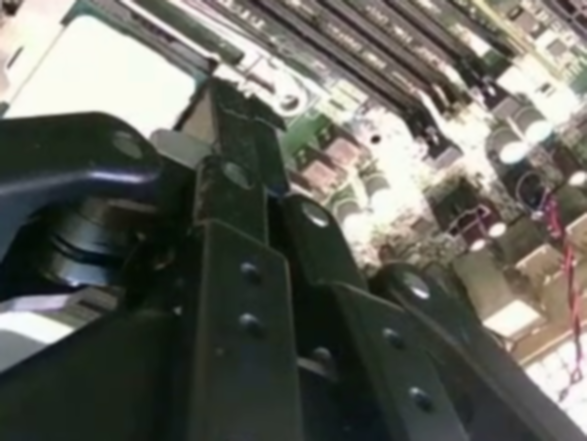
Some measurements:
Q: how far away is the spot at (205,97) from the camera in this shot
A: 148 mm
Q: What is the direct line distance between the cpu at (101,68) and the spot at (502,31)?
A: 110 mm
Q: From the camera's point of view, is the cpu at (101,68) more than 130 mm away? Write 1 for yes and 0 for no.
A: 1
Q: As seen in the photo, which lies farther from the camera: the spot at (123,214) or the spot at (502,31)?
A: The spot at (502,31)
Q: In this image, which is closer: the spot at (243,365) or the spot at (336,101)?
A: The spot at (243,365)
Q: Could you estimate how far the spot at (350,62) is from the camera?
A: 200 mm
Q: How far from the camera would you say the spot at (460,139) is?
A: 210 mm
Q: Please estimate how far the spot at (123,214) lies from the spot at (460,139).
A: 129 mm
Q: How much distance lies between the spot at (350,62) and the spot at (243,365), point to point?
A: 138 mm
